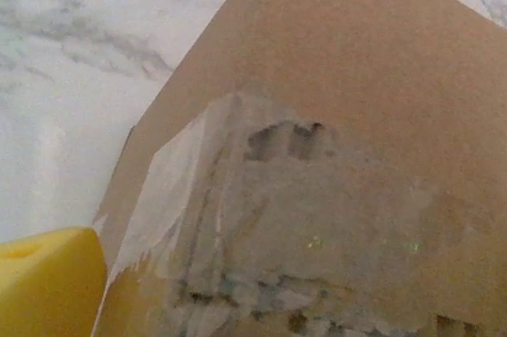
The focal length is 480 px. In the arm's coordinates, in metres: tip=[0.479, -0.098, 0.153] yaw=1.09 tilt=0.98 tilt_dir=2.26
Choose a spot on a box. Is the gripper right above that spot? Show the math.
Box: pixel (337, 191)
Spot straight below the gripper: (320, 256)
Error right in the image ≈ -0.010 m (as if seen from straight overhead; perspective puts the point's pixel right of the landing spot)
Error up in the image ≈ 0.008 m
Image right, in the arm's axes = (cos(yaw), sin(yaw)) = (cos(1.09), sin(1.09)) = (0.462, 0.887)
Image up, in the arm's axes = (-sin(yaw), cos(yaw)) = (-0.887, 0.462)
Move = error right × image right + error up × image up = -0.010 × (0.462, 0.887) + 0.008 × (-0.887, 0.462) = (-0.012, -0.005) m
Goal = tip + move = (0.479, -0.098) + (-0.012, -0.005) = (0.467, -0.103) m
Length of the move = √((-0.012)² + (-0.005)²) = 0.013 m
Lined up (within 0.02 m)? 0.013 < 0.02, so yes
